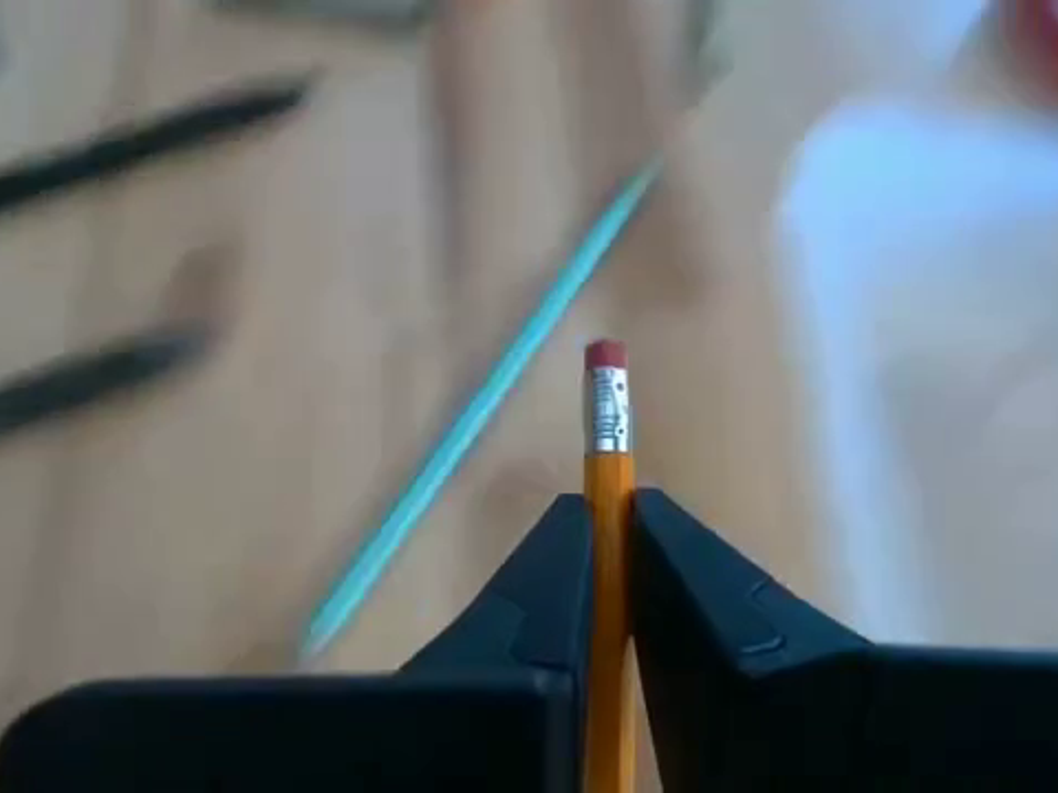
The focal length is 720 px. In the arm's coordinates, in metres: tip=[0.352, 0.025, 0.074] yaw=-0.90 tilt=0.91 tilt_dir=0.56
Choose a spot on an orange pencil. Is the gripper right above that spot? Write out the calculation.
Orange pencil: at (605, 441)
Where the gripper would land: (530, 639)
Error right in the image ≈ -0.001 m
Error up in the image ≈ 0.010 m
Image right, in the arm's axes = (cos(yaw), sin(yaw)) = (cos(-0.90), sin(-0.90)) = (0.622, -0.783)
Image up, in the arm's axes = (-sin(yaw), cos(yaw)) = (0.783, 0.622)
Move = error right × image right + error up × image up = -0.001 × (0.622, -0.783) + 0.010 × (0.783, 0.622) = (0.007, 0.007) m
Goal = tip + move = (0.352, 0.025) + (0.007, 0.007) = (0.359, 0.032) m
Distance to move = √(0.007² + 0.007²) = 0.010 m
Lined up (within 0.02 m)? 0.010 < 0.02, so yes
